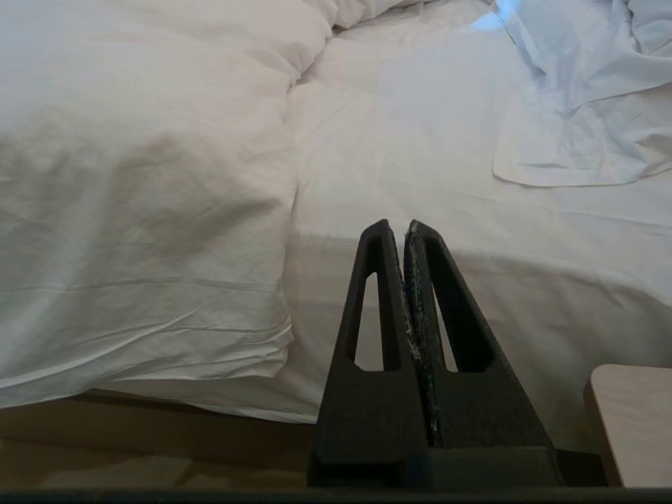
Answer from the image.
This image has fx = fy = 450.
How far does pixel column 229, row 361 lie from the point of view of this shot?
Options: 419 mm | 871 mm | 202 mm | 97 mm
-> 419 mm
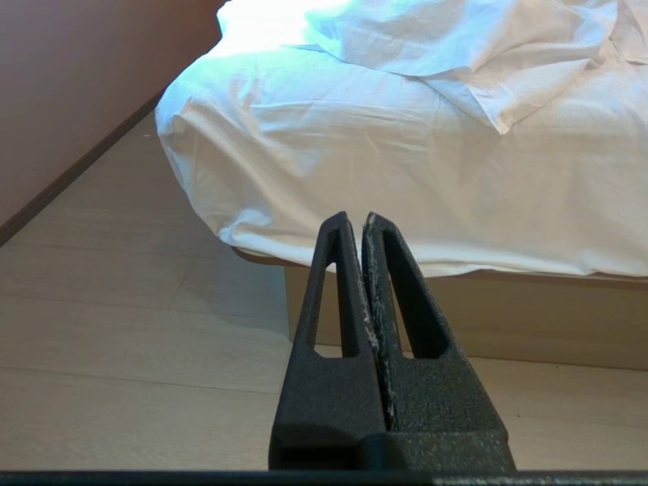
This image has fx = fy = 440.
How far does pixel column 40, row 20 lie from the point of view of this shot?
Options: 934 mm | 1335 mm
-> 1335 mm
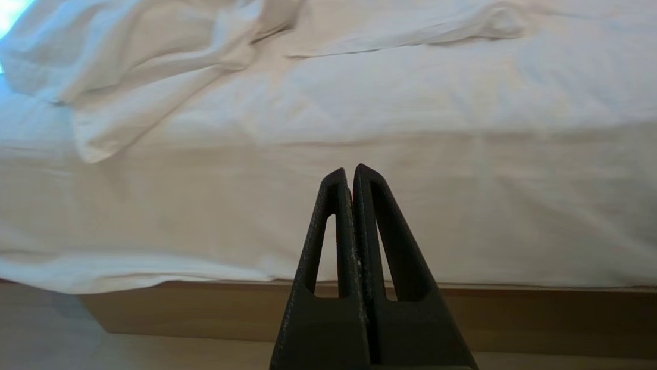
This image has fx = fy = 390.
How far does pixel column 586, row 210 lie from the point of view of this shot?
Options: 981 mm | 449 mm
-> 449 mm
